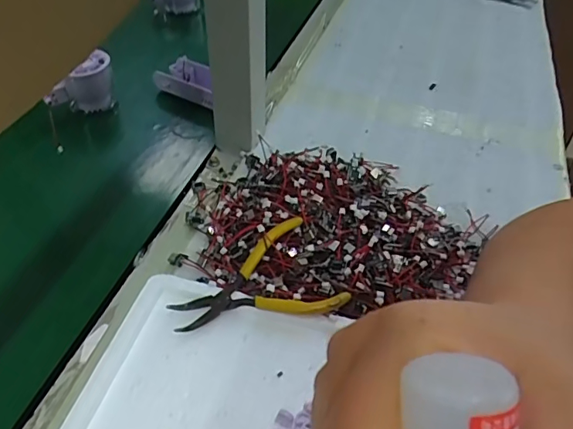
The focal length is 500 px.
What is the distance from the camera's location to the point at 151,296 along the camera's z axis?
0.349 metres

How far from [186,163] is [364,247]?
0.736ft

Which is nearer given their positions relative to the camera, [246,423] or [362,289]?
[246,423]

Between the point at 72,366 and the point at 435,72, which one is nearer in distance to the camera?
the point at 72,366

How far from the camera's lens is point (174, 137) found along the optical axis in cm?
53.4

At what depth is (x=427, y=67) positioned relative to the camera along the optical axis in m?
0.670

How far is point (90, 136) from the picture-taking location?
1.904 feet

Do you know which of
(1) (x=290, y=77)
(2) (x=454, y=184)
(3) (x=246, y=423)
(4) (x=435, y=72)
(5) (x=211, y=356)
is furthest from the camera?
(4) (x=435, y=72)

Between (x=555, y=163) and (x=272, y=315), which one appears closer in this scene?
(x=272, y=315)

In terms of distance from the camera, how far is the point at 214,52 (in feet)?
1.412

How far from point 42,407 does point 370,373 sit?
0.912 feet

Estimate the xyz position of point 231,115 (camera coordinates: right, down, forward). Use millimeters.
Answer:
(-52, -93, 466)

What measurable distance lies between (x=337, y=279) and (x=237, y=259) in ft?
0.267

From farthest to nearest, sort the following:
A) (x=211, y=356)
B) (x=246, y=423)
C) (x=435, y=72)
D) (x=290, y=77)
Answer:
(x=435, y=72), (x=290, y=77), (x=211, y=356), (x=246, y=423)

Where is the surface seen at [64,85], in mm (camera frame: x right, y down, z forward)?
(-237, -138, 532)

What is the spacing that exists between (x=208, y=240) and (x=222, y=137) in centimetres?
13.0

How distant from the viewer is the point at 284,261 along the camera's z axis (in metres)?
0.366

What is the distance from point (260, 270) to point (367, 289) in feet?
0.267

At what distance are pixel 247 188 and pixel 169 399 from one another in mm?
180

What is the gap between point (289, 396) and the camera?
306mm

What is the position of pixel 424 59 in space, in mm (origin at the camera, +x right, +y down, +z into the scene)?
(185, -208, 667)

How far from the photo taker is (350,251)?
36.6 cm

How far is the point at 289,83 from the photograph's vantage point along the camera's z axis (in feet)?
1.939
